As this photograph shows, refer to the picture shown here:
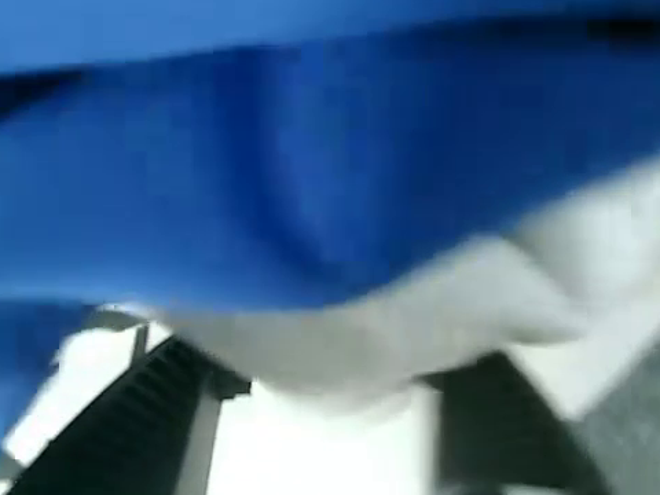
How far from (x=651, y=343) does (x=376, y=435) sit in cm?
6.1

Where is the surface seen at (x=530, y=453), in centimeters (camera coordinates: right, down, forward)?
(2.7, 2.8, 8.7)

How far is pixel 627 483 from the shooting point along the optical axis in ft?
0.501

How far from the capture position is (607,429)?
14.5 centimetres

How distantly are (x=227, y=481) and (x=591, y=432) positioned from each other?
83 mm

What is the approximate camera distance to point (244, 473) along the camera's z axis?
0.143m

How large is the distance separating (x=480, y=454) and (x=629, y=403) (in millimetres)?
71

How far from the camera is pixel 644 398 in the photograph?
0.141 meters

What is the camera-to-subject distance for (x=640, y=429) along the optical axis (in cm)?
14.5

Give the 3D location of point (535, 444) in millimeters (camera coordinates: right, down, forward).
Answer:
(28, 27, 89)

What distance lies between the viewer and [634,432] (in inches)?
5.74

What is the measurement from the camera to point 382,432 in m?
0.140

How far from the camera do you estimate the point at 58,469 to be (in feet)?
0.276

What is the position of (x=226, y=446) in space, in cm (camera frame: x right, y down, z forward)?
(-2.3, 4.4, 13.9)

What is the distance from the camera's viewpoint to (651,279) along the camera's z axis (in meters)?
0.127
